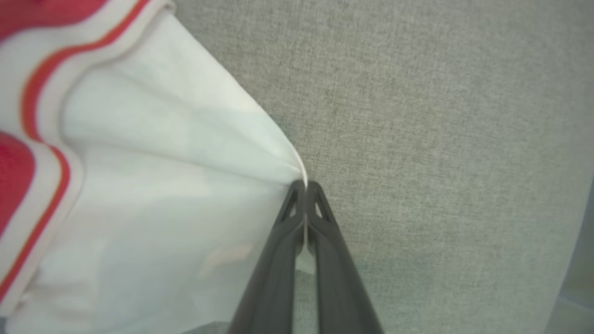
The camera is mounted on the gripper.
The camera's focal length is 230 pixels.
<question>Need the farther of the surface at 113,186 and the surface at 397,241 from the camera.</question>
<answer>surface at 397,241</answer>
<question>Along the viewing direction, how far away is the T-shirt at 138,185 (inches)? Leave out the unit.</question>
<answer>3.3</answer>
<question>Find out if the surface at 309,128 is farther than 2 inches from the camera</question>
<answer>Yes</answer>
